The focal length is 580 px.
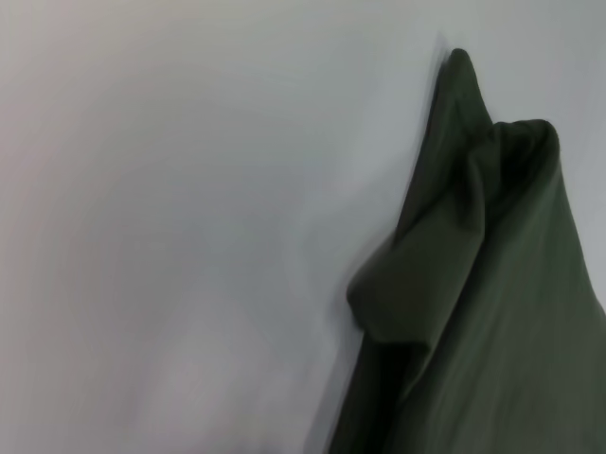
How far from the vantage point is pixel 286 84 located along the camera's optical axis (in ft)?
0.60

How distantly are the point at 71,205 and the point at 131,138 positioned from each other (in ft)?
0.07

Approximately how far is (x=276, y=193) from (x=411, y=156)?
9.1cm

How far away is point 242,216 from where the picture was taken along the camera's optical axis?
0.17 m

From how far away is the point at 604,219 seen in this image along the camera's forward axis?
518 mm

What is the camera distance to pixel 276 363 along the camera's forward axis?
182mm

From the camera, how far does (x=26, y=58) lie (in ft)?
0.39

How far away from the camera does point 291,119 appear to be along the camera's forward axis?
186mm

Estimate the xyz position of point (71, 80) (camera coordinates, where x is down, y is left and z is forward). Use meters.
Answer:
(-0.033, 0.049, 0.128)

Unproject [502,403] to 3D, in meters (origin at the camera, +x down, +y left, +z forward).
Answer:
(0.089, -0.106, 0.299)

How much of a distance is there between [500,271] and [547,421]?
0.17m

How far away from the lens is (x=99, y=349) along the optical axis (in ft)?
0.44

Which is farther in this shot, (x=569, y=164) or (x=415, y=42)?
(x=569, y=164)

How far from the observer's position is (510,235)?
0.816 ft

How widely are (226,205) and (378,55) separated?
101mm

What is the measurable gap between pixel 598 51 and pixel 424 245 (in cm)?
37.6

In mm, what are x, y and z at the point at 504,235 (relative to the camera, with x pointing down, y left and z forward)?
(2, -89, 248)

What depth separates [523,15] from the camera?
35.0cm

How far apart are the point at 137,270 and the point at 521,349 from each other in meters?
0.24

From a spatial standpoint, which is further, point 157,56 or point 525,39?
point 525,39

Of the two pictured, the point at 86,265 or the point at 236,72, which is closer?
the point at 86,265

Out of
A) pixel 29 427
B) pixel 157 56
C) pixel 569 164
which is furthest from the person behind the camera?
pixel 569 164

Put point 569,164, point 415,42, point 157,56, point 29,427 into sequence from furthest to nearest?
point 569,164
point 415,42
point 157,56
point 29,427
